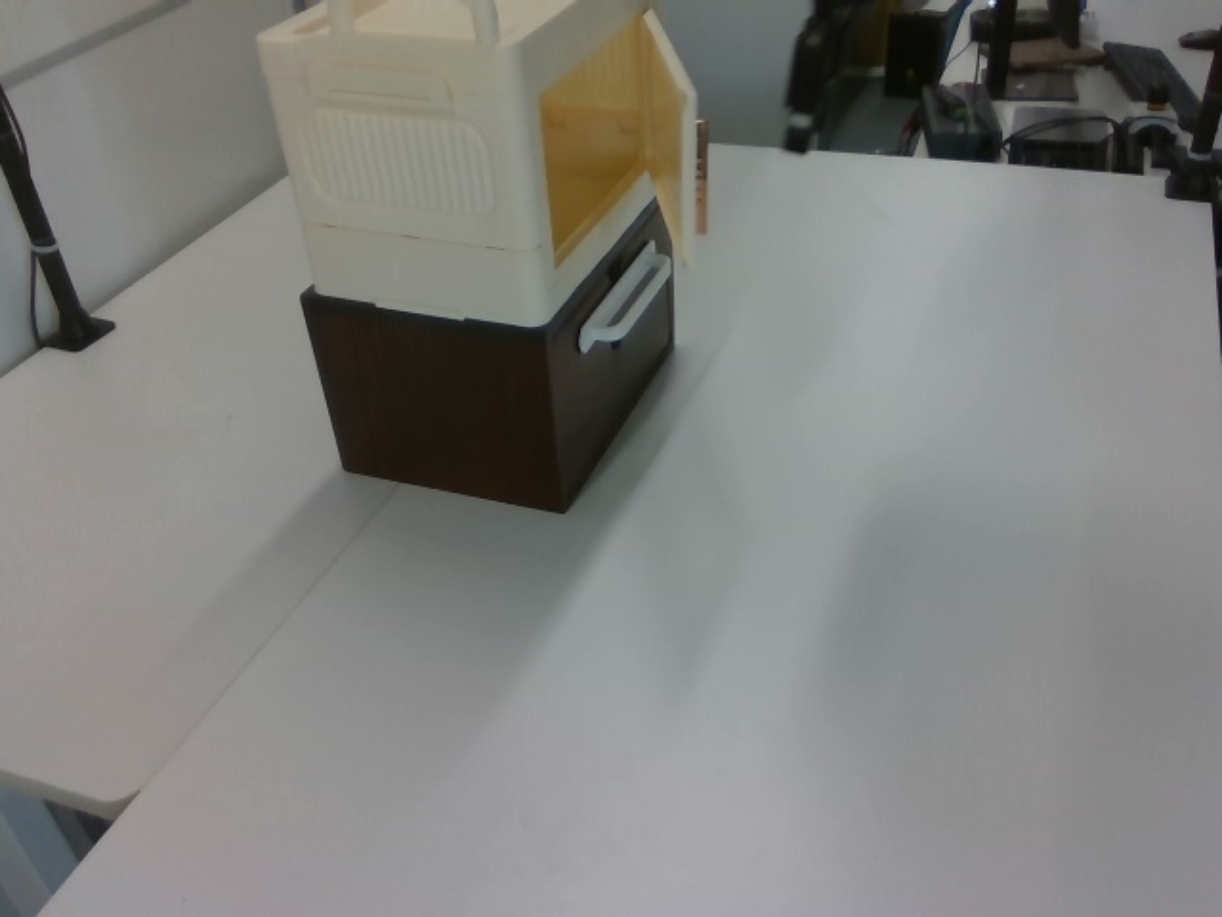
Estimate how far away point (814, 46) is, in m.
0.90
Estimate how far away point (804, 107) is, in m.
0.94
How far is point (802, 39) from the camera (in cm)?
90.5
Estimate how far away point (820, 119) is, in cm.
102.9
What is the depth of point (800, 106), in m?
0.94
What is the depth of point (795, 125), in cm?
96.8
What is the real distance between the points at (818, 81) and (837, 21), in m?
0.05
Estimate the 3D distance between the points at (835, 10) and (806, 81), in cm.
5.7
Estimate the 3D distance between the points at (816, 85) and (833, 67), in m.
0.04
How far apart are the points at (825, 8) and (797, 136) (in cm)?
10.5
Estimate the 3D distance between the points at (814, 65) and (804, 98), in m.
0.03
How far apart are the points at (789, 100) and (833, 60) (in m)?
0.05
